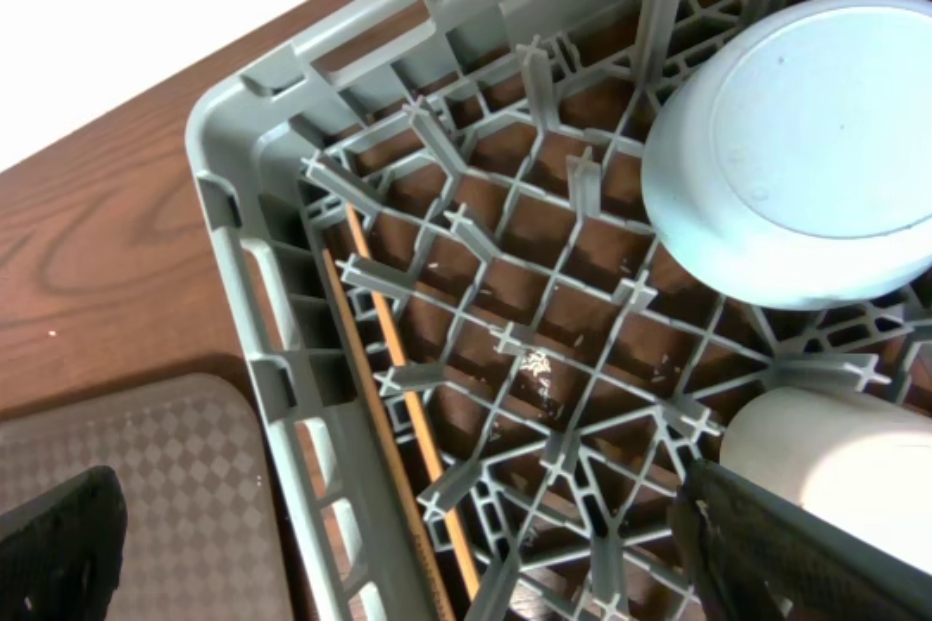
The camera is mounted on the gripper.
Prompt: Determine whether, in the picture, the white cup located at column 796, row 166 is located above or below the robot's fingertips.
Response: above

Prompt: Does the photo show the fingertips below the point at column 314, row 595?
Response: no

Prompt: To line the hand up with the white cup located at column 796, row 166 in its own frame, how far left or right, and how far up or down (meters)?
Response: right 0.14 meters, up 0.04 meters

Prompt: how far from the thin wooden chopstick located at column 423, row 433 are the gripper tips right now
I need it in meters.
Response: 0.21 meters

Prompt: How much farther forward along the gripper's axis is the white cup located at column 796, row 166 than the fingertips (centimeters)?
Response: 12 centimeters

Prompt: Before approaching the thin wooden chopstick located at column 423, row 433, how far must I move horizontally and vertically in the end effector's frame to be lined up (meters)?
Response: right 0.02 meters, down 0.11 meters

